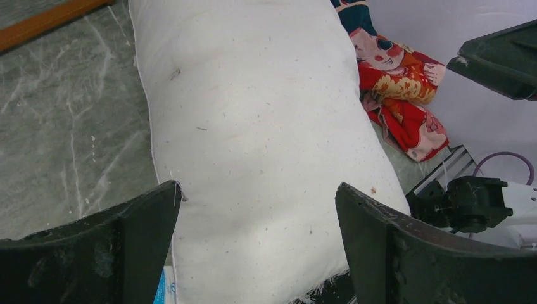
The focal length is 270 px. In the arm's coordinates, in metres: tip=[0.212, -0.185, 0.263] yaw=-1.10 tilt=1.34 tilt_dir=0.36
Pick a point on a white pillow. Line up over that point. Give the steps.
White pillow: pixel (263, 133)
Spot straight below the gripper: (203, 222)
Error right in the picture ≈ 0.038 m
Error up in the picture ≈ 0.079 m
Picture right, in the arm's axes = (cos(yaw), sin(yaw)) = (cos(-1.10), sin(-1.10)) = (0.454, -0.891)
Picture up, in the arm's axes = (-sin(yaw), cos(yaw)) = (0.891, 0.454)
Move = error right · picture right + error up · picture up = 0.038 · (0.454, -0.891) + 0.079 · (0.891, 0.454) = (0.088, 0.002) m
New position = tip + move = (0.212, -0.185) + (0.088, 0.002) = (0.300, -0.183) m
Distance to move = √(0.088² + 0.002²) = 0.088 m
Already lined up (within 0.02 m)? 0.088 ≥ 0.02, so no
